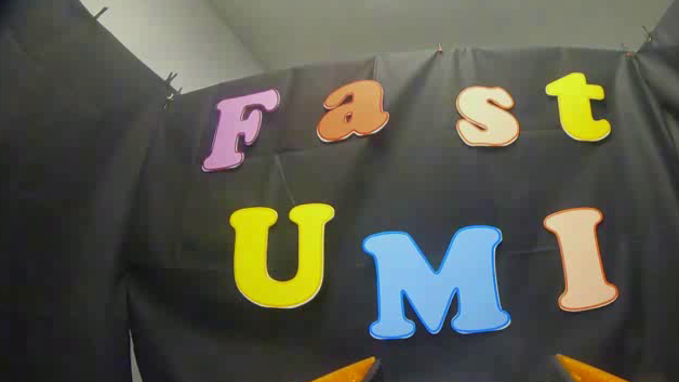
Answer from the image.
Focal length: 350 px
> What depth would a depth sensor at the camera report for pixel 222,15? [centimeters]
237.8
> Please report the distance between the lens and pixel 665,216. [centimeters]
57.3
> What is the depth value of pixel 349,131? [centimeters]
105.0
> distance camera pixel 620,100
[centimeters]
79.1
